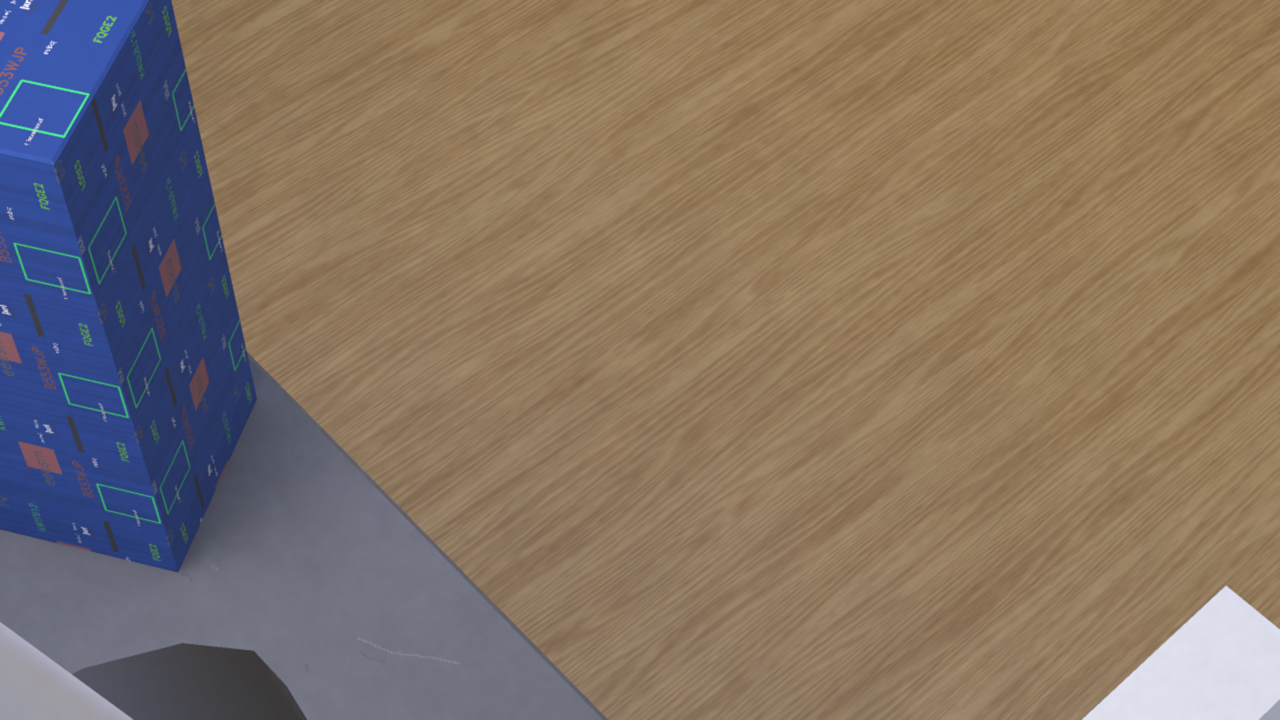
extra camera distance the spot at pixel [564, 595] compared to the spot at pixel [125, 483]:
106.0 cm
the spot at pixel [546, 108] camera distance:
199.8 cm
the spot at pixel [171, 236] z distance from camera:
58.3 cm
